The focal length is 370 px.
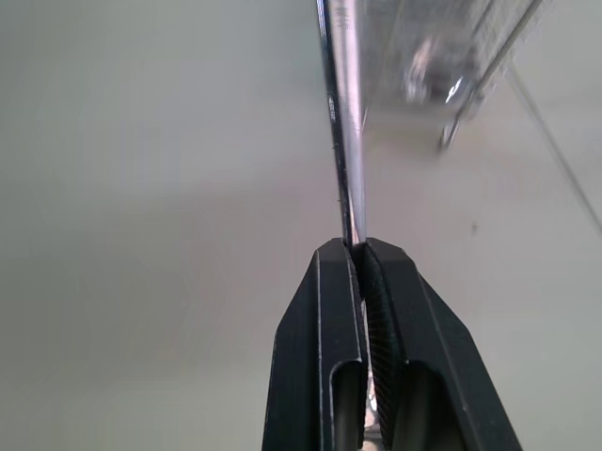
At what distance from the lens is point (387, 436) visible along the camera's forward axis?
2.74 inches

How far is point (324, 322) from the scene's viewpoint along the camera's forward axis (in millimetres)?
65

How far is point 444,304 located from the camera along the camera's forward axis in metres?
0.068

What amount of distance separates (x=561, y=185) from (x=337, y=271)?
231 mm

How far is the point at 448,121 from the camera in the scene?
9.31 inches

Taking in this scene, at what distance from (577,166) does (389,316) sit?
0.251 m

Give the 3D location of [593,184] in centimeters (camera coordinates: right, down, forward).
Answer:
(19.3, -2.7, 23.9)

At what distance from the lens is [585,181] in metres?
0.239

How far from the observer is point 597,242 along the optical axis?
0.721 feet

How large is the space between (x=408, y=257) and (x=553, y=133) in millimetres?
239

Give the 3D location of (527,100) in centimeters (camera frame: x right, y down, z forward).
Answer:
(16.0, -8.7, 25.4)

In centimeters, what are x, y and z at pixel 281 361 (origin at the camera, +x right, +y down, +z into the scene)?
(-0.2, 2.2, 6.1)

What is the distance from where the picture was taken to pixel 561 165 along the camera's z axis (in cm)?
24.2

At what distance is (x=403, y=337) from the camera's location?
2.44 inches

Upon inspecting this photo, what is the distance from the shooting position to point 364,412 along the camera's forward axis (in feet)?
0.208
